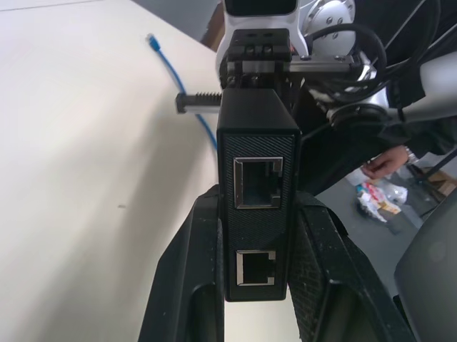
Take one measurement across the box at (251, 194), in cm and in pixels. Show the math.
Actual span ~ 2.0 cm
Edge pixels: (221, 194), (294, 194)
Span in the image = 294 - 221 = 73 px
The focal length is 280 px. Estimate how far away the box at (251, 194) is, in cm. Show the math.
Distance from the camera = focal length * actual span / span in the image = 280 * 2.0 / 73 = 7.7 cm
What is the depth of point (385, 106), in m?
0.301
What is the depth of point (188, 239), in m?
0.067
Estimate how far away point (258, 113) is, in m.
0.083
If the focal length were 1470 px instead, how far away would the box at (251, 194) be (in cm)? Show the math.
Distance from the camera = focal length * actual span / span in the image = 1470 * 2.0 / 73 = 40.3 cm
